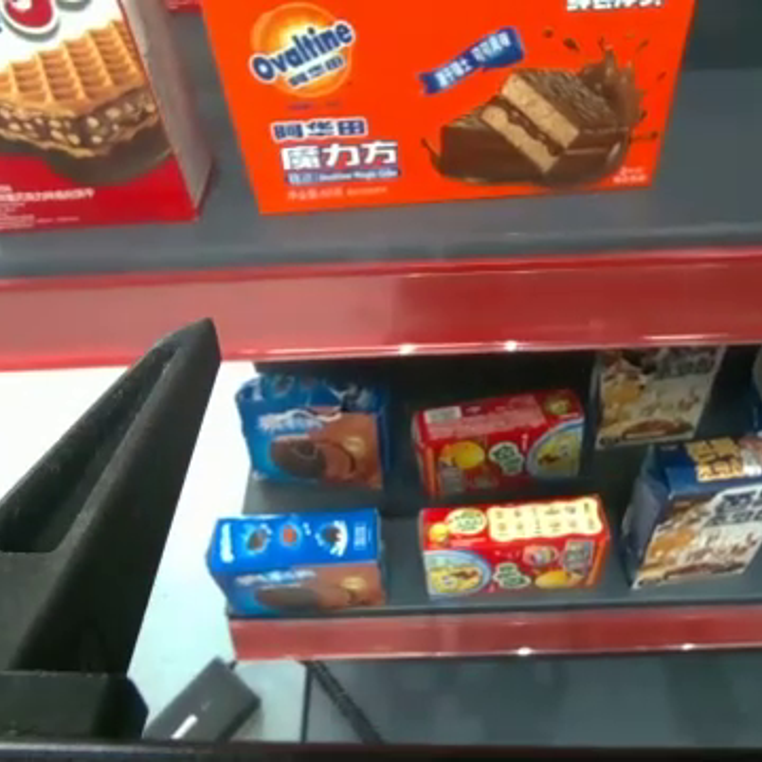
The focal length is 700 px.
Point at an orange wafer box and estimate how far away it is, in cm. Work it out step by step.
Location: (454, 96)
Edges: (229, 106), (669, 106)
Apparent size = 669 - 229 = 440 px
Actual size ≈ 17.2 cm
Distance = focal length × actual size / apparent size = 700 × 17.2 / 440 = 27.4 cm
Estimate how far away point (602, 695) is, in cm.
101.7
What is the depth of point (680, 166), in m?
0.321
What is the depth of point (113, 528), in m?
0.088
